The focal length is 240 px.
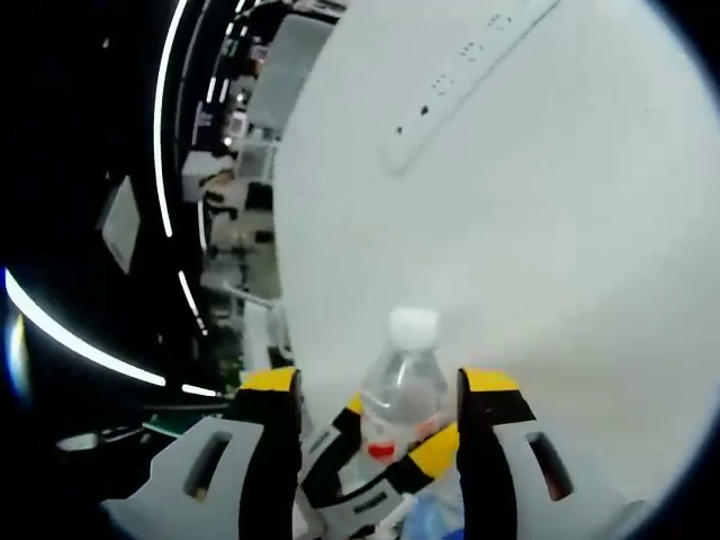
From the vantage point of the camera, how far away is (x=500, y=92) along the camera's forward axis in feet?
0.36

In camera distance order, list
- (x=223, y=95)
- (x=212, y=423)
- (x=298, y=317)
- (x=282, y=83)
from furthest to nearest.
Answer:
(x=223, y=95)
(x=282, y=83)
(x=298, y=317)
(x=212, y=423)

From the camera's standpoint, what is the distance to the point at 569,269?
89mm

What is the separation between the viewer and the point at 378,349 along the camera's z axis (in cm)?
22.3

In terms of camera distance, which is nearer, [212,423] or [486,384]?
[212,423]

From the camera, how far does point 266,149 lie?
6.839ft

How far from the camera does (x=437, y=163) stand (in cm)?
16.4

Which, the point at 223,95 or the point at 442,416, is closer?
the point at 442,416

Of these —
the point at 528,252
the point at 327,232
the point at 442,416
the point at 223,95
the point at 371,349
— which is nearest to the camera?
the point at 528,252

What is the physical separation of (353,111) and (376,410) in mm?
329

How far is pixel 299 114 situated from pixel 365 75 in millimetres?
347

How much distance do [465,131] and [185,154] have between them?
11.566ft

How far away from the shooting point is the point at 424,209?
17.6cm

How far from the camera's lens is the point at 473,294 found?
0.14 metres

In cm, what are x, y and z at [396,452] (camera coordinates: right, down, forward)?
(1.6, 12.7, 12.0)

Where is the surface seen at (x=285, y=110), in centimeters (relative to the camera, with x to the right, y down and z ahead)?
(-30.4, -53.0, 66.6)

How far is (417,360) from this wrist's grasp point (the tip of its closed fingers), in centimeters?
2.2

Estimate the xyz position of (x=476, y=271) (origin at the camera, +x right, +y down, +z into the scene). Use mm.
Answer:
(65, 6, 139)

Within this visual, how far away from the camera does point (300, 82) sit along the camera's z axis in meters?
0.59

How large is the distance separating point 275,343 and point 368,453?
1.68 metres

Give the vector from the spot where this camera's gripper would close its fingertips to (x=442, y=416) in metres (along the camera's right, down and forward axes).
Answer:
(0.038, 0.053, 0.009)

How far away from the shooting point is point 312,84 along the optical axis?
0.46 meters

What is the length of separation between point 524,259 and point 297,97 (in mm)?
751

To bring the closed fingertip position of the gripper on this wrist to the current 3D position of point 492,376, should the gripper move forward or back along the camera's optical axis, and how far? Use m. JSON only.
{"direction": "back", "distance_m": 0.045}

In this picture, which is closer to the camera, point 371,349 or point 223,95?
point 371,349

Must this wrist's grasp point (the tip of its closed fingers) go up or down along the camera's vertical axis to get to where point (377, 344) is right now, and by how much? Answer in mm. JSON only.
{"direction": "down", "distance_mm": 25}

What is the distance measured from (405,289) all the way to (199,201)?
358.3 cm
